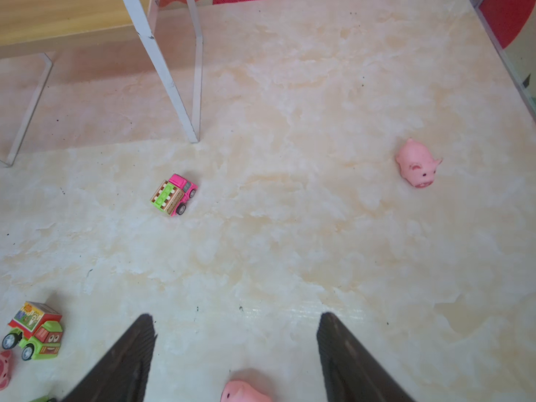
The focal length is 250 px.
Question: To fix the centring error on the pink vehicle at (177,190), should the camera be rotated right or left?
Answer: left

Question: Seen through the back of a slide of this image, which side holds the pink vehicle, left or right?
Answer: right

